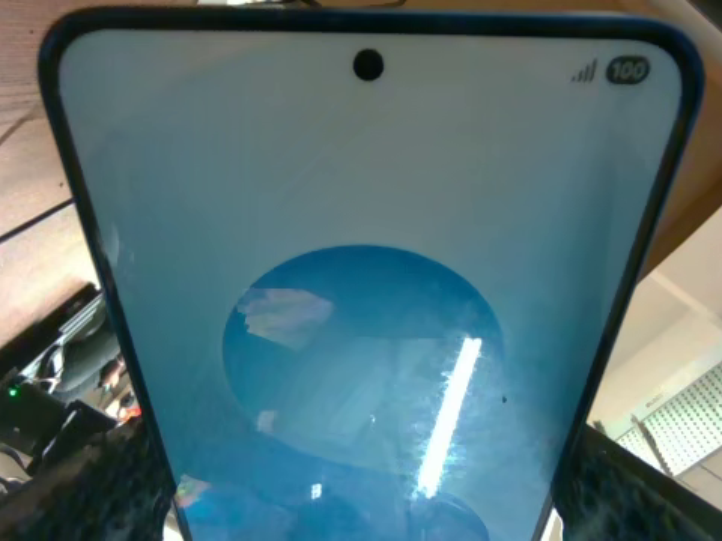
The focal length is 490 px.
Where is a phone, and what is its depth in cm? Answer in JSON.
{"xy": [367, 181], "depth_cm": 7.0}
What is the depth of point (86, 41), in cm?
6.1
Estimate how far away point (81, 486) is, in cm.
6.7
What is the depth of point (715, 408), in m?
2.781
